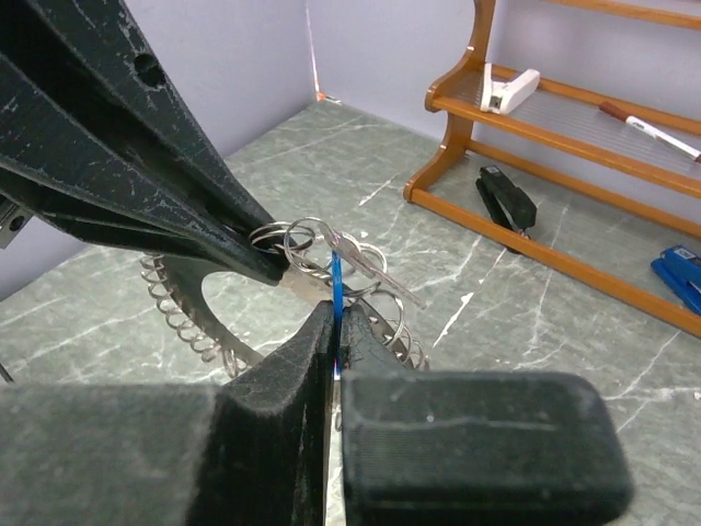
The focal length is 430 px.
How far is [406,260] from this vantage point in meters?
0.602

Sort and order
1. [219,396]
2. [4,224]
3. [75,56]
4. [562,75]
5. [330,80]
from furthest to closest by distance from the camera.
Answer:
[330,80], [562,75], [4,224], [75,56], [219,396]

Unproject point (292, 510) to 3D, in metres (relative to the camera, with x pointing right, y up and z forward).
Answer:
(-0.010, -0.038, 0.065)

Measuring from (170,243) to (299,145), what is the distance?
26.69 inches

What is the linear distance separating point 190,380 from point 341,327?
431 millimetres

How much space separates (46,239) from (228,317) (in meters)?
0.312

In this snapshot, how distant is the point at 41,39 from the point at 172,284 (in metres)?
0.129

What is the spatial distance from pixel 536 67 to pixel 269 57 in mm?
475

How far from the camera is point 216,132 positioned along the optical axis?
78.2 centimetres

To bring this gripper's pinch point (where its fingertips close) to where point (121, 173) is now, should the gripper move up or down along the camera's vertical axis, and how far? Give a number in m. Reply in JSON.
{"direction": "up", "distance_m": 0.040}

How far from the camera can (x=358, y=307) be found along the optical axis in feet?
0.456

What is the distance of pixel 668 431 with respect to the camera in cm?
43.4

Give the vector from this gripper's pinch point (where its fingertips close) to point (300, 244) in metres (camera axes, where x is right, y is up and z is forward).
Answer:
(-0.019, 0.022, 0.011)

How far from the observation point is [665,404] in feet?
1.483

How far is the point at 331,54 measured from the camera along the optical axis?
2.832ft

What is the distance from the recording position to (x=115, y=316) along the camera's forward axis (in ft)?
1.830

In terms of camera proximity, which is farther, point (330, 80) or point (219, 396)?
point (330, 80)

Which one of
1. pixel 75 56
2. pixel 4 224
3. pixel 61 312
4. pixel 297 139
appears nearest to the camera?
pixel 75 56

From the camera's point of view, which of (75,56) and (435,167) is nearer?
(75,56)

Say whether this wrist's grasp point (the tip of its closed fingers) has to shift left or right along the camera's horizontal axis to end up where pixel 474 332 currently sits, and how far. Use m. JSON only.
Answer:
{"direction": "right", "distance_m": 0.143}

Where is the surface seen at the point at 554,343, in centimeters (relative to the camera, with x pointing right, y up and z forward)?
(23.2, -9.9, 50.7)

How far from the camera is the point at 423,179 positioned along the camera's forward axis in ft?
2.210

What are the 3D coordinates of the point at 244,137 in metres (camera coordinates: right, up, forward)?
(-0.223, 0.239, 0.840)

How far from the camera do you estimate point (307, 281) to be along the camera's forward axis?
0.527ft

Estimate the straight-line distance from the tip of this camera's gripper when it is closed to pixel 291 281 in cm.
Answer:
2.8

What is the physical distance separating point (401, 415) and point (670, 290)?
65.0 cm

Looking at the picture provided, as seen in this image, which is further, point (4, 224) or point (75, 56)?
point (4, 224)
